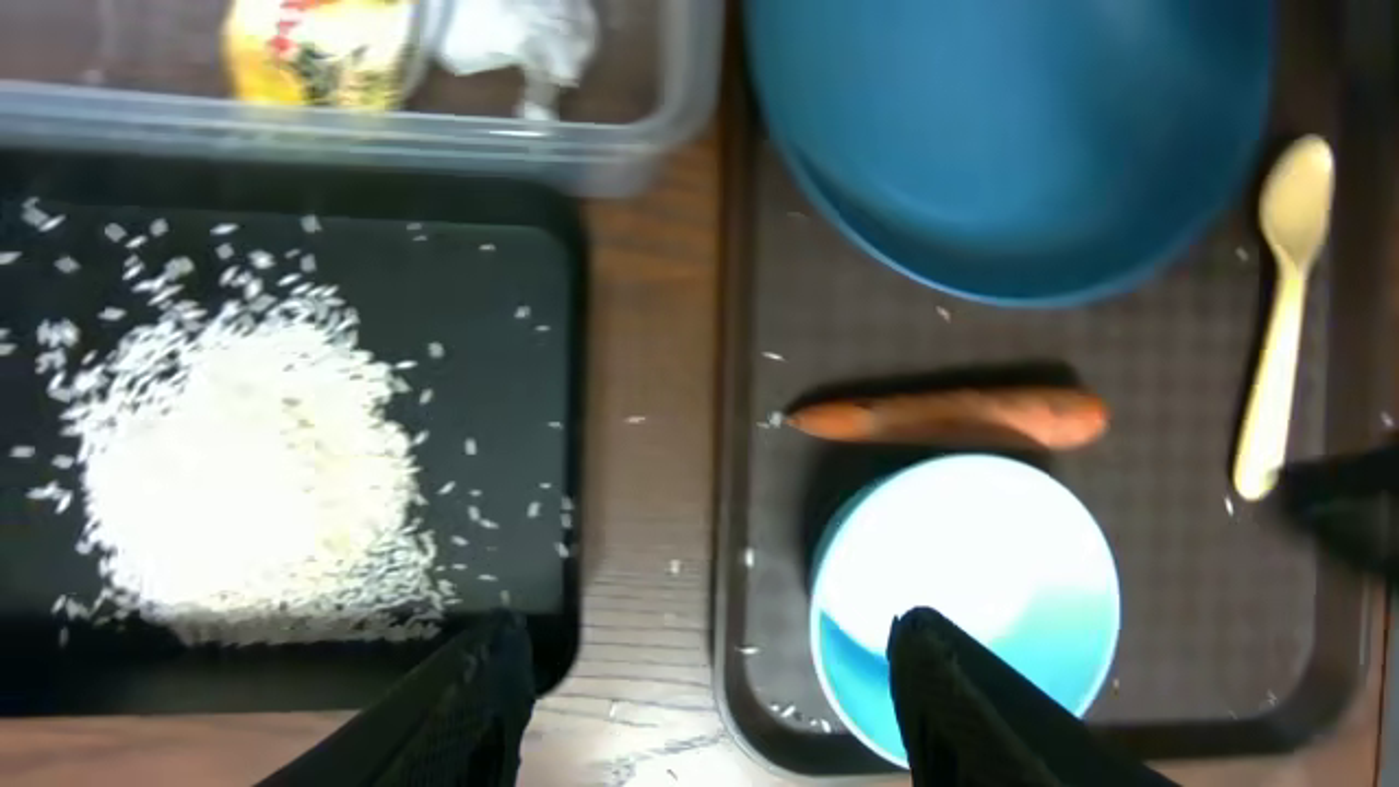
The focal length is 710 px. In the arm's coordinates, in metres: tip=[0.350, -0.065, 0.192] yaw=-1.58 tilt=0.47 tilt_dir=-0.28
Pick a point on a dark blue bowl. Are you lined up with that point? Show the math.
Dark blue bowl: at (1006, 132)
Going straight down, the gripper lands at: (635, 475)
Error right in the picture ≈ 0.158 m
Error up in the picture ≈ 0.148 m
Picture right, in the arm's axes = (cos(yaw), sin(yaw)) = (cos(-1.58), sin(-1.58)) = (-0.009, -1.000)
Picture up, in the arm's axes = (-sin(yaw), cos(yaw)) = (1.000, -0.009)
Move = error right × picture right + error up × picture up = 0.158 × (-0.009, -1.000) + 0.148 × (1.000, -0.009) = (0.147, -0.159) m
Goal = tip + move = (0.350, -0.065) + (0.147, -0.159) = (0.497, -0.224) m
Length of the move = √(0.147² + (-0.159)²) = 0.217 m
Lined up (within 0.02 m)? 0.217 ≥ 0.02, so no
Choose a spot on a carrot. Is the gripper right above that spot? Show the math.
Carrot: at (943, 412)
Going straight down, the gripper lands at: (635, 475)
Error right in the picture ≈ 0.122 m
Error up in the picture ≈ 0.028 m
Picture right, in the arm's axes = (cos(yaw), sin(yaw)) = (cos(-1.58), sin(-1.58)) = (-0.009, -1.000)
Picture up, in the arm's axes = (-sin(yaw), cos(yaw)) = (1.000, -0.009)
Move = error right × picture right + error up × picture up = 0.122 × (-0.009, -1.000) + 0.028 × (1.000, -0.009) = (0.027, -0.122) m
Goal = tip + move = (0.350, -0.065) + (0.027, -0.122) = (0.377, -0.187) m
Length of the move = √(0.027² + (-0.122)²) = 0.125 m
Lined up (within 0.02 m)? 0.125 ≥ 0.02, so no
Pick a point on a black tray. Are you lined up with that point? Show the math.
Black tray: at (514, 285)
Going straight down, the gripper lands at: (635, 475)
Error right in the picture ≈ -0.049 m
Error up in the picture ≈ 0.077 m
Picture right, in the arm's axes = (cos(yaw), sin(yaw)) = (cos(-1.58), sin(-1.58)) = (-0.009, -1.000)
Picture up, in the arm's axes = (-sin(yaw), cos(yaw)) = (1.000, -0.009)
Move = error right × picture right + error up × picture up = -0.049 × (-0.009, -1.000) + 0.077 × (1.000, -0.009) = (0.077, 0.048) m
Goal = tip + move = (0.350, -0.065) + (0.077, 0.048) = (0.427, -0.017) m
Length of the move = √(0.077² + 0.048²) = 0.091 m
Lined up (within 0.02 m)? 0.091 ≥ 0.02, so no
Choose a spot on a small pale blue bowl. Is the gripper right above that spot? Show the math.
Small pale blue bowl: at (976, 580)
Going straight down, the gripper lands at: (635, 475)
Error right in the picture ≈ 0.147 m
Error up in the picture ≈ -0.046 m
Picture right, in the arm's axes = (cos(yaw), sin(yaw)) = (cos(-1.58), sin(-1.58)) = (-0.009, -1.000)
Picture up, in the arm's axes = (-sin(yaw), cos(yaw)) = (1.000, -0.009)
Move = error right × picture right + error up × picture up = 0.147 × (-0.009, -1.000) + (-0.046) × (1.000, -0.009) = (-0.047, -0.147) m
Goal = tip + move = (0.350, -0.065) + (-0.047, -0.147) = (0.303, -0.212) m
Length of the move = √((-0.047)² + (-0.147)²) = 0.154 m
Lined up (within 0.02 m)? 0.154 ≥ 0.02, so no
